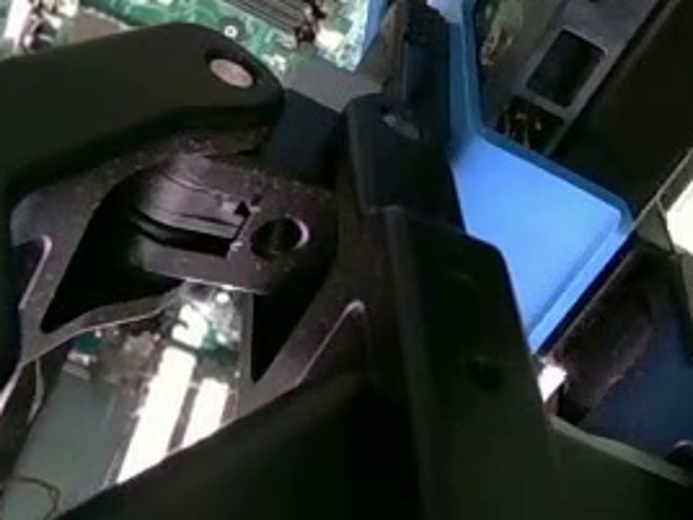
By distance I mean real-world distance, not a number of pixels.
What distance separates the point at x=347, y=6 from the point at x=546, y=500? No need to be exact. 35 cm
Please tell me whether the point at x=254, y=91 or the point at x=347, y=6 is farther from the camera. The point at x=347, y=6
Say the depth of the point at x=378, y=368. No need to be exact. 9 cm
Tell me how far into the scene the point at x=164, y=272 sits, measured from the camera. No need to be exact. 11 cm
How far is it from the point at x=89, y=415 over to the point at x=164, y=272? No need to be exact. 36 cm
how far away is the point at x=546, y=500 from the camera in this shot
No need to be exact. 8 cm
